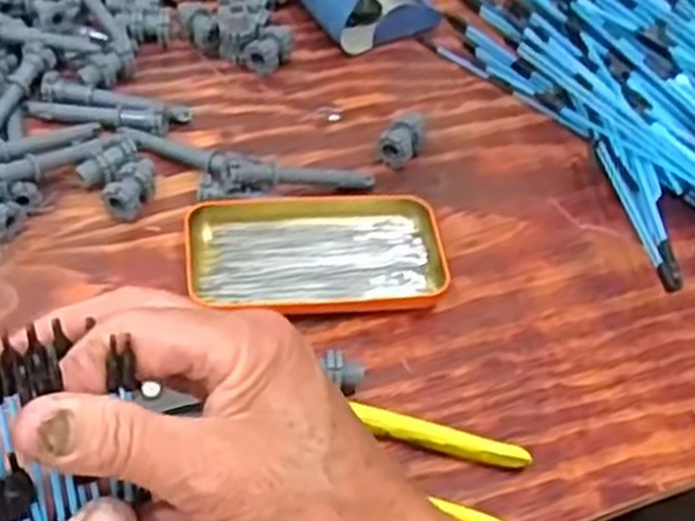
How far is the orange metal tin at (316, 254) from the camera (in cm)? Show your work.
Endpoints: (185, 260), (445, 252)
Actual size ≈ 14.9 cm
Size in the image = sqrt((445 - 185)^2 + (260 - 252)^2) = 260 px
Focal length ≈ 910 px
Depth = focal length * actual size / size in the image = 910 * 14.9 / 260 = 52.1 cm
